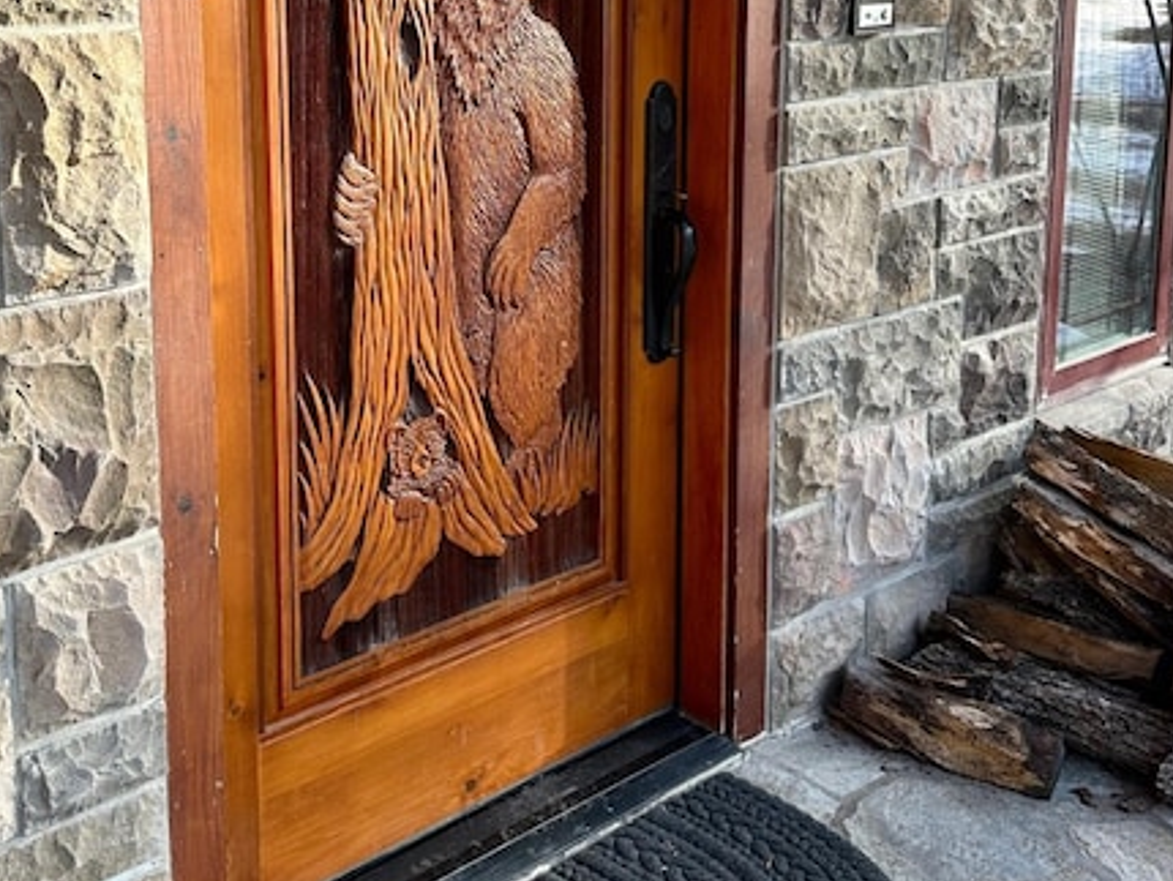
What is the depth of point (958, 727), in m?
2.555
